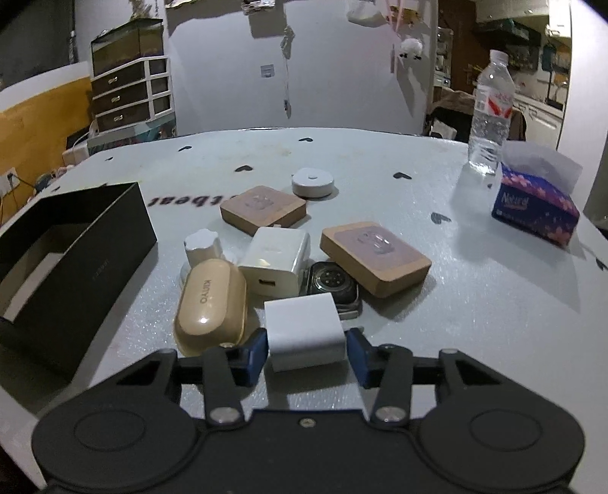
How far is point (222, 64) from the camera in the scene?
92.4cm

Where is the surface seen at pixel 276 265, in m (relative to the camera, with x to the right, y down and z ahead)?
(-0.023, 0.002, 0.188)

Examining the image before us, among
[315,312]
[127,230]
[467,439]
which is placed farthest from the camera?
[127,230]

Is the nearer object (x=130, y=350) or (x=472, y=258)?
(x=130, y=350)

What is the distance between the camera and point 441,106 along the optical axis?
0.87m

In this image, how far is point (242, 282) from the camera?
0.17 m

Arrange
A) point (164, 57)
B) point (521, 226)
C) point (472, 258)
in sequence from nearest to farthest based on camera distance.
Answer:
1. point (472, 258)
2. point (521, 226)
3. point (164, 57)

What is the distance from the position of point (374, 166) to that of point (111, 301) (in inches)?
14.64

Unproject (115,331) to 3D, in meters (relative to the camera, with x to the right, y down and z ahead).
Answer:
(-0.148, 0.052, 0.173)

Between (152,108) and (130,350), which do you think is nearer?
(130,350)

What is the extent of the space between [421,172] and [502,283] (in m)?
0.23

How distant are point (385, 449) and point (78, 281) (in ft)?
0.68

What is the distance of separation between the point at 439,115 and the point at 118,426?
1.19m

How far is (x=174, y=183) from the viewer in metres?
0.37

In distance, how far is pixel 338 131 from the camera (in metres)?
0.54

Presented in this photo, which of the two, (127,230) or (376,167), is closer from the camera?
(127,230)

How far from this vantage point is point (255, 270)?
189 millimetres

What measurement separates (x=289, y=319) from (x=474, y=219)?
0.26 metres

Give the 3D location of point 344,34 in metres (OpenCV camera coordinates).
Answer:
(0.127, -0.866, 0.806)

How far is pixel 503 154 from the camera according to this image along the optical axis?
270mm

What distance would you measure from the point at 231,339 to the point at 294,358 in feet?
0.12

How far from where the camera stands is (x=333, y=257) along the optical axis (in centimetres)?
21.1

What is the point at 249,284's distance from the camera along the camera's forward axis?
0.20 m
